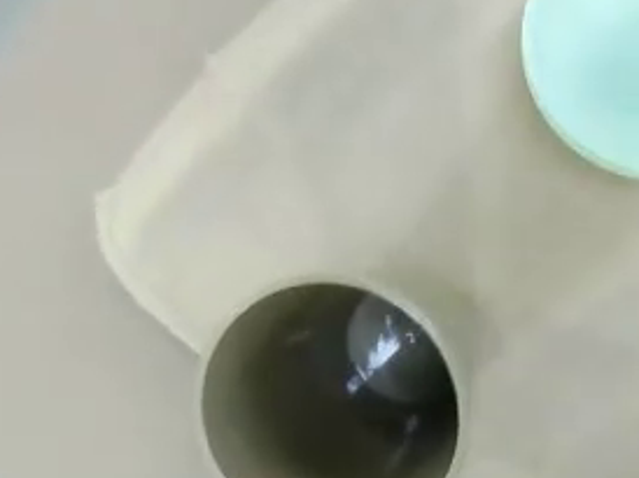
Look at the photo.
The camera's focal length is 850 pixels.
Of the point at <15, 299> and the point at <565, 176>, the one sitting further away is the point at <15, 299>.
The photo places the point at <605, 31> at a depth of 34 centimetres.
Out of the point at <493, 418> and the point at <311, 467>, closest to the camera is the point at <311, 467>.
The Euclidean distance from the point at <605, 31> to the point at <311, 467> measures 22 centimetres.
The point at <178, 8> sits 44 centimetres from the camera.
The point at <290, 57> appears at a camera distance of 40 centimetres.
